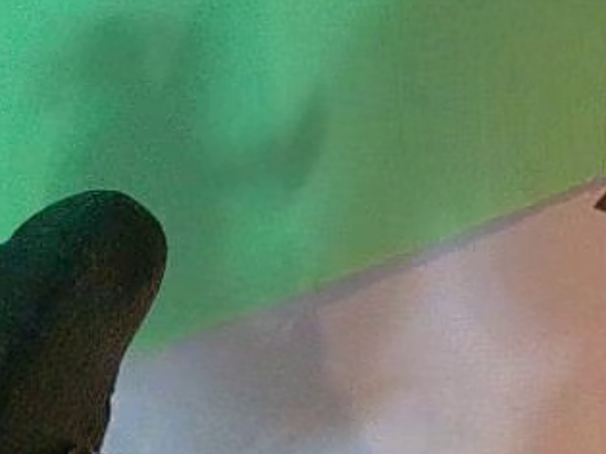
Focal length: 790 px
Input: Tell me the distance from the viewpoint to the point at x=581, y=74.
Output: 38.8 cm
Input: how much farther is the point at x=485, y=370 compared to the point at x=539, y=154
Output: 11.8 cm
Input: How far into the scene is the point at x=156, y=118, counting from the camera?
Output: 33.2 cm
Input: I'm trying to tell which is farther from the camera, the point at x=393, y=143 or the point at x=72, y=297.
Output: the point at x=393, y=143
